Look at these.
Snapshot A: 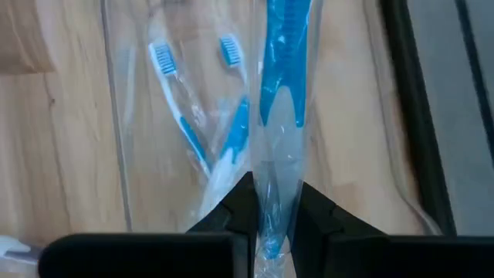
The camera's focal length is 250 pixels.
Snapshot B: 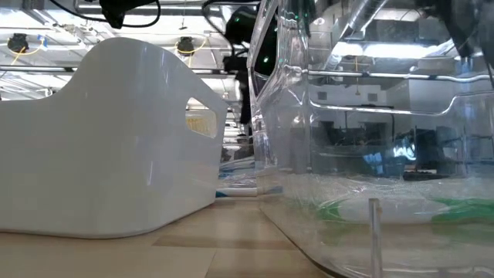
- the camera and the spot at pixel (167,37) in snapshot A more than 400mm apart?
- nope
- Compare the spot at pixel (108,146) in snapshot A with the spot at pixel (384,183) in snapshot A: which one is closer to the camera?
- The spot at pixel (108,146) in snapshot A is closer to the camera.
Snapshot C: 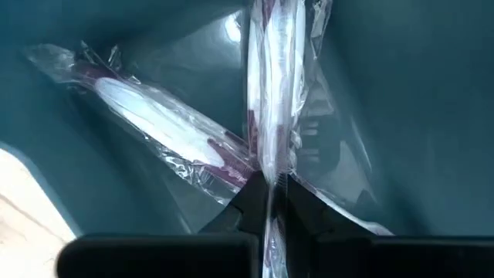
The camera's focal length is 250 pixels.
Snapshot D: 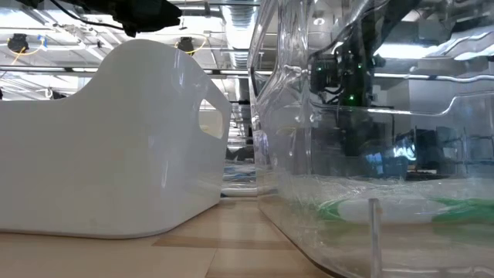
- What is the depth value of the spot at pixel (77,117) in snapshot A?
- Close to 199mm.
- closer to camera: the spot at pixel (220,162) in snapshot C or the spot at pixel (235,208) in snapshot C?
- Pretty sure it's the spot at pixel (235,208) in snapshot C.
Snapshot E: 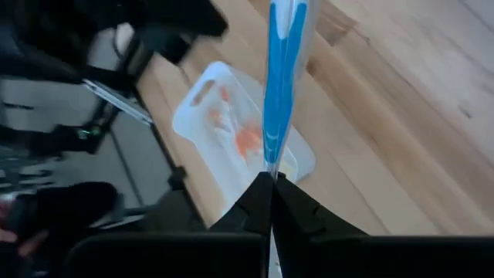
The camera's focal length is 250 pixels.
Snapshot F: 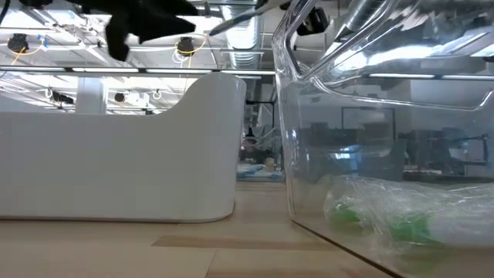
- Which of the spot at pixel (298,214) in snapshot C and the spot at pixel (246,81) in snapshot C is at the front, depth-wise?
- The spot at pixel (298,214) in snapshot C, by the look of it.
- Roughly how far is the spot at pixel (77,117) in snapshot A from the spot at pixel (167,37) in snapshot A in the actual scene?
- Somewhere around 99mm.
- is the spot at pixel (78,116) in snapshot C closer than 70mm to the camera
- nope
